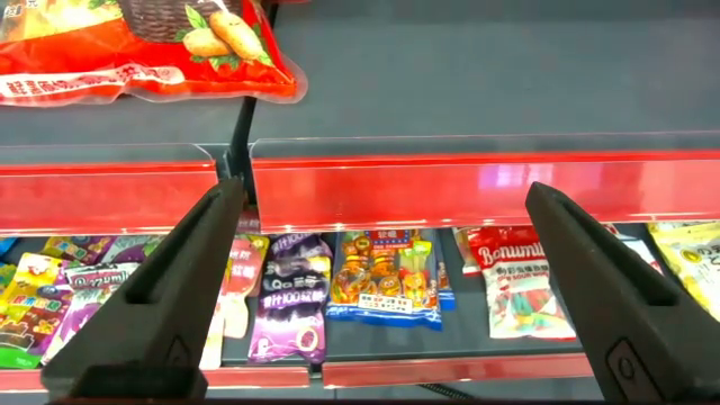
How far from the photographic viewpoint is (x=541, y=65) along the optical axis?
21.9 centimetres

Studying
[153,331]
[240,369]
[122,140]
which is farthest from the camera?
[240,369]

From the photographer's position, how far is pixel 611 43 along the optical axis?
23.3 centimetres

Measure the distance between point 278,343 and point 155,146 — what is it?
14.67 inches

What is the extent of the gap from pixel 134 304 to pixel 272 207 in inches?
3.97

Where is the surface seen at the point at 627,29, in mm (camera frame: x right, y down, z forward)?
(176, -117, 243)

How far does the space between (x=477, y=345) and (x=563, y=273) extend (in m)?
0.412

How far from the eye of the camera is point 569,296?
4.02 inches

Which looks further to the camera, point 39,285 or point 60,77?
point 39,285

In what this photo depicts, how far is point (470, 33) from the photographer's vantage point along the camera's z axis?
0.243m

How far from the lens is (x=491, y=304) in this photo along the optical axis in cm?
49.5

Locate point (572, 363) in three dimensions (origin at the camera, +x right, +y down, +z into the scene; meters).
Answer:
(0.277, 0.204, 0.480)

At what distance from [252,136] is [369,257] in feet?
1.187

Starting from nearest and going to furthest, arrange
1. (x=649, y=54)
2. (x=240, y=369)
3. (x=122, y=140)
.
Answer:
(x=122, y=140) → (x=649, y=54) → (x=240, y=369)

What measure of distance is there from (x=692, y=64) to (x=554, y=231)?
0.199m

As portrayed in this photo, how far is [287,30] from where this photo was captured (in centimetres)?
24.6

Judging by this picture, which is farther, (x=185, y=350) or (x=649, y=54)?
(x=649, y=54)

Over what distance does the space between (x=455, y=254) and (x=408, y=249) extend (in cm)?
7.9

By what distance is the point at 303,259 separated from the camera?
1.763ft

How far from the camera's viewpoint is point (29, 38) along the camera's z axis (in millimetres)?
190

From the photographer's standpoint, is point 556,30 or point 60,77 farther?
point 556,30

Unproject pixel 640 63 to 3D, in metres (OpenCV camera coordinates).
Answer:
(0.168, -0.086, 0.220)

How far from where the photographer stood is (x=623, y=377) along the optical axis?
82 mm
